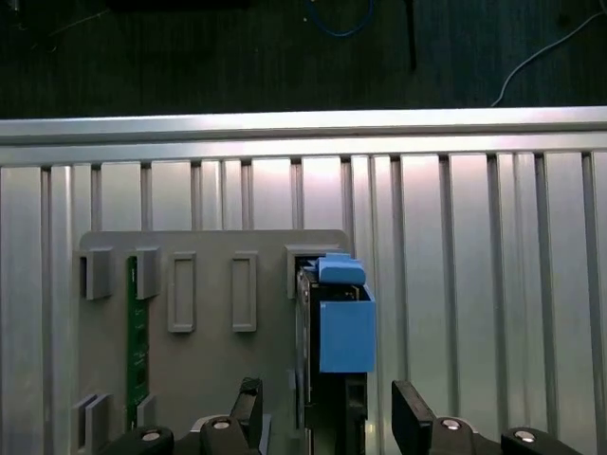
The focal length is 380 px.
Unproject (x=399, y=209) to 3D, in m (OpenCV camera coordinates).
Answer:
(0.077, -0.018, 0.301)

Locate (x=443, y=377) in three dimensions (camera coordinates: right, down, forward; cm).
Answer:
(11.1, 11.6, 29.5)

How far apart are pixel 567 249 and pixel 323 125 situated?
0.22 m

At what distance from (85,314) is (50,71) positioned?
116.1cm

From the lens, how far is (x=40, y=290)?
288 mm

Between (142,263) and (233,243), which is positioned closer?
(142,263)

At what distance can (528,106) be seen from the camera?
116.8 cm

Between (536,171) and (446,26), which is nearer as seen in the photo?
(536,171)

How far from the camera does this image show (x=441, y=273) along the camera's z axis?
29.8 centimetres

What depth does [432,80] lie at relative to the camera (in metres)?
1.15

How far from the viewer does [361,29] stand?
3.743ft

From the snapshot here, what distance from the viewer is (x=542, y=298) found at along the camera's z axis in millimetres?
299

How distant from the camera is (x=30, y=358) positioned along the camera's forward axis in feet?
0.94

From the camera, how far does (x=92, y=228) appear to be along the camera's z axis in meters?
0.29

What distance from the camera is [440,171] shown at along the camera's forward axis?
305 millimetres

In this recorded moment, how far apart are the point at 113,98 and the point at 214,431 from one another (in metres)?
1.23

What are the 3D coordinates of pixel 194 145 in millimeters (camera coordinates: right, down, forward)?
(-86, -68, 296)

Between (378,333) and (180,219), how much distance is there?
0.18 m

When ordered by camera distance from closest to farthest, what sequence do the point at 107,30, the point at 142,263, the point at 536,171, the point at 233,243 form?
1. the point at 142,263
2. the point at 233,243
3. the point at 536,171
4. the point at 107,30

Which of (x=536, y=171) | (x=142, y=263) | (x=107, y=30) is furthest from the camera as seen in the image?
(x=107, y=30)

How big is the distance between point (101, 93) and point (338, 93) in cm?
71.0

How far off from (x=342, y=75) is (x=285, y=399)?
3.444 feet
